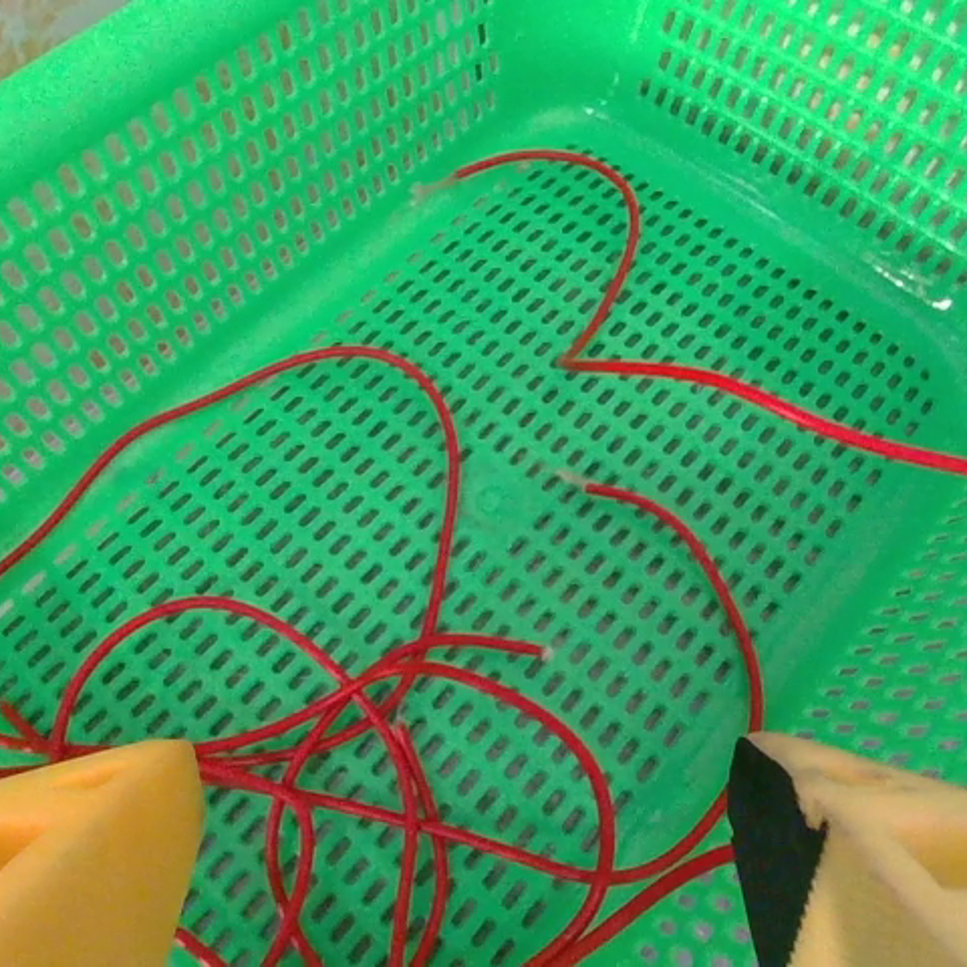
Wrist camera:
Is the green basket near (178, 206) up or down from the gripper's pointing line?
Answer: up
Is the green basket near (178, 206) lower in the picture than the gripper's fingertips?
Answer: No.
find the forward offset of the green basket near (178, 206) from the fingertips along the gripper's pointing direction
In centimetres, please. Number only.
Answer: 16.5
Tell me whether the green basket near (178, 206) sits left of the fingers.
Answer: Yes.
